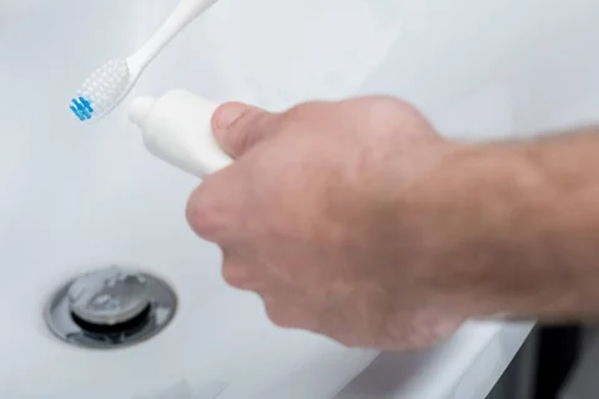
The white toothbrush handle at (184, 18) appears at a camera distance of twenty-eight inches.
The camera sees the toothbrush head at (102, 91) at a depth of twenty-seven inches.
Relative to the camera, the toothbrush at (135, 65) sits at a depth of twenty-eight inches.
